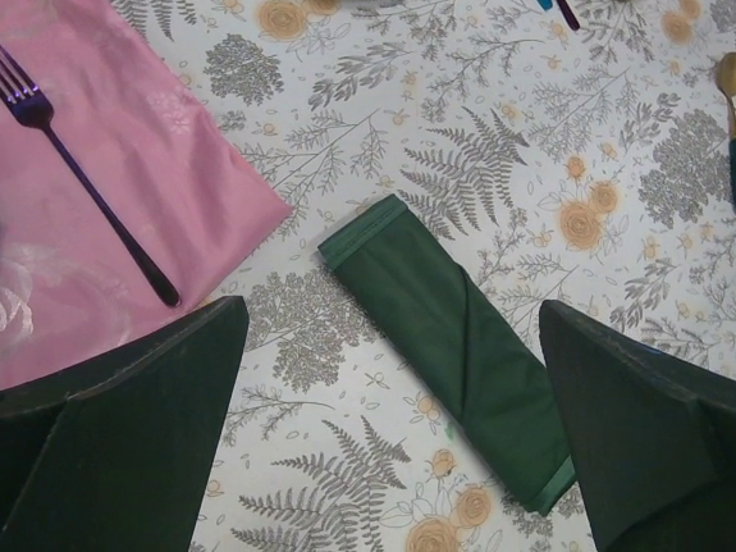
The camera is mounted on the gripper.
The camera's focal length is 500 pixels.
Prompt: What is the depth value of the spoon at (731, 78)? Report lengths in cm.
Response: 53.7 cm.

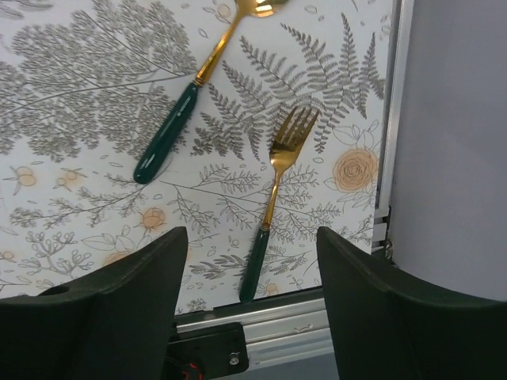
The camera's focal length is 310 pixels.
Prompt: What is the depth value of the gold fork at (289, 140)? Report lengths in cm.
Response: 24.4 cm.

